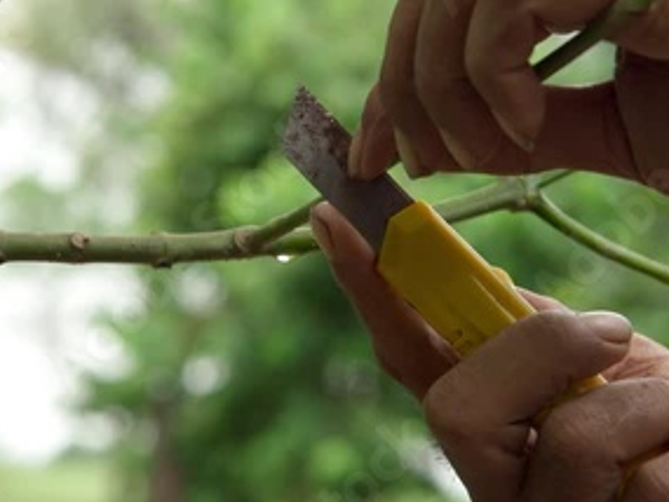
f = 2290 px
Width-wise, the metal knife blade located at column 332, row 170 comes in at 18 millimetres.
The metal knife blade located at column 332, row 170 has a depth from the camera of 770 millimetres.
